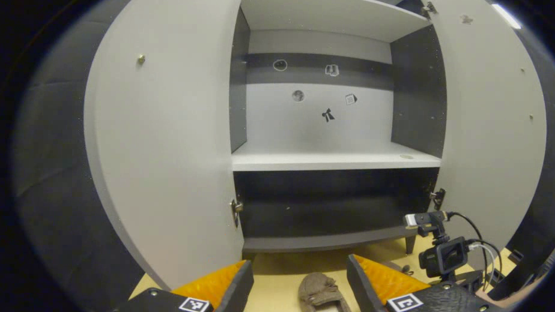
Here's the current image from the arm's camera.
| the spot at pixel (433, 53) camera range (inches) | 11 |
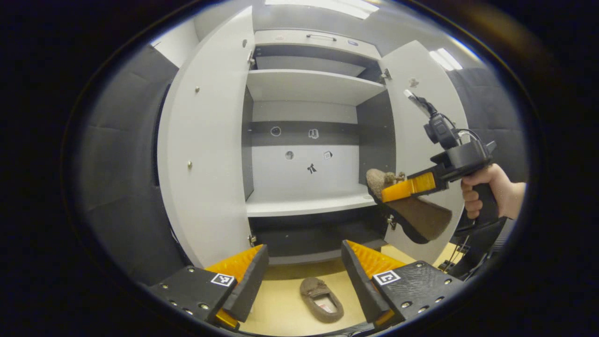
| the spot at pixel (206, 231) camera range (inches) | 5 |
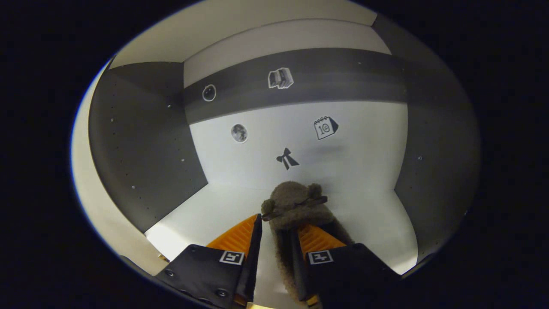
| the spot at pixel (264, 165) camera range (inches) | 11 |
